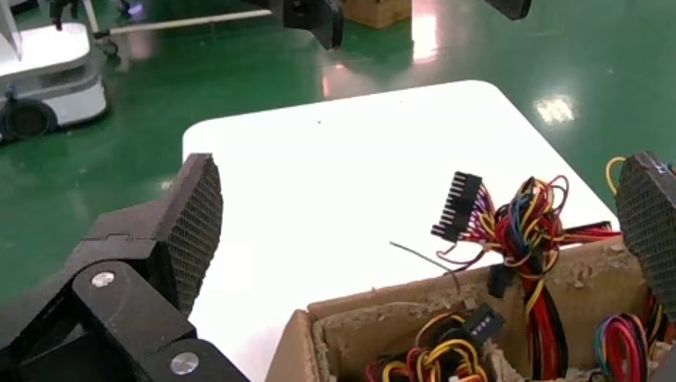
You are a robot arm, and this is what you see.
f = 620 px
lens-to-box @ 310,361 distance (metres): 0.37
sensor-to-point 283,84 distance (metres): 2.54
point 387,7 or point 569,253 farther away: point 387,7
3D distance between the box @ 310,361 and point 569,253 (metres): 0.18
point 159,34 range from camera (metres): 3.01
closer to camera (point 288,143 vs point 23,27): point 288,143
camera depth of point 394,163 (metres): 0.98
